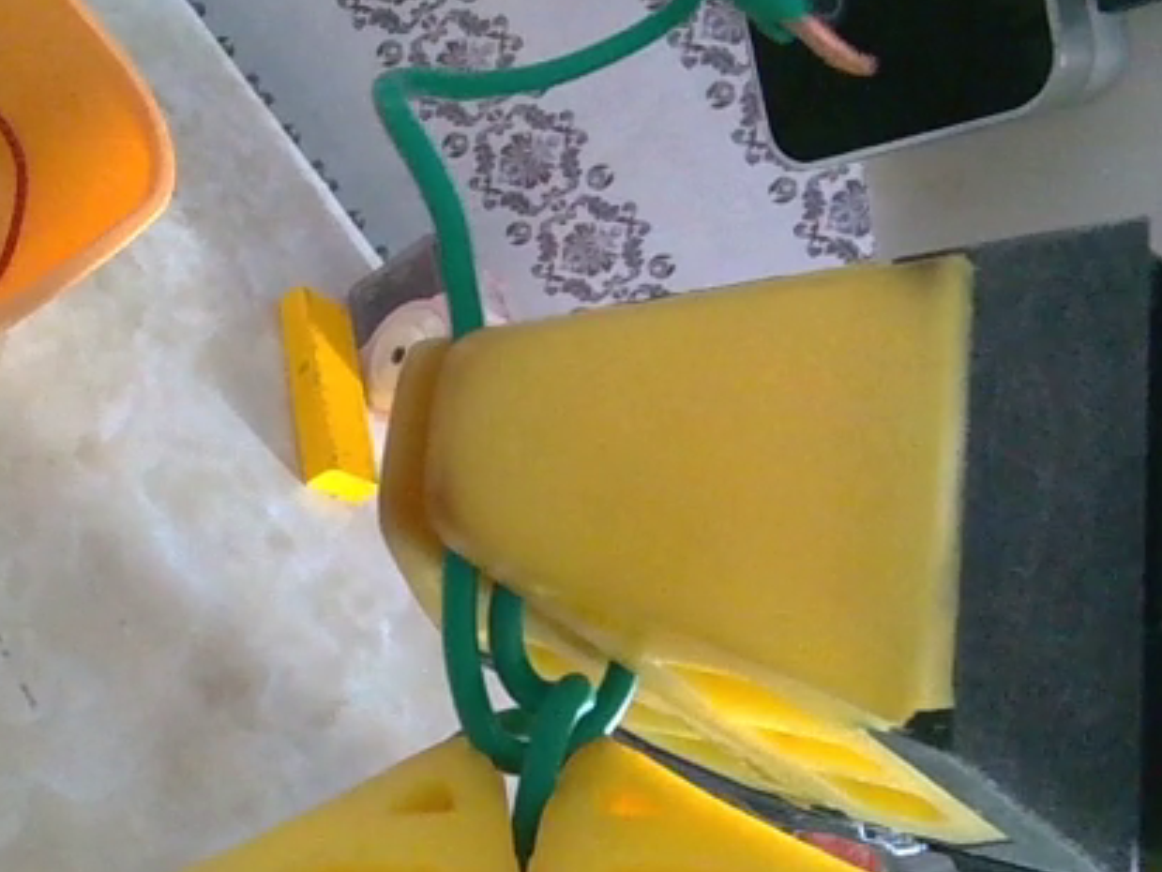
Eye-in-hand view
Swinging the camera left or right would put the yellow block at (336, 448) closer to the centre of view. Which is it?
left
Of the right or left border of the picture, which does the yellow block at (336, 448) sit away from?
right
